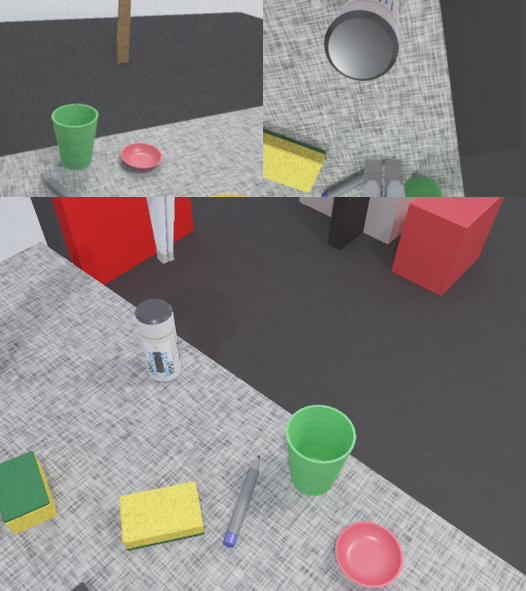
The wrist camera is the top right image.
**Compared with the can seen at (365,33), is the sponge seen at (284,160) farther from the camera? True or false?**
True

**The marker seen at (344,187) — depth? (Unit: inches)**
17.4 inches

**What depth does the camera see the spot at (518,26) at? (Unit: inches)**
42.7 inches

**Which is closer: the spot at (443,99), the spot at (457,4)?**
The spot at (443,99)

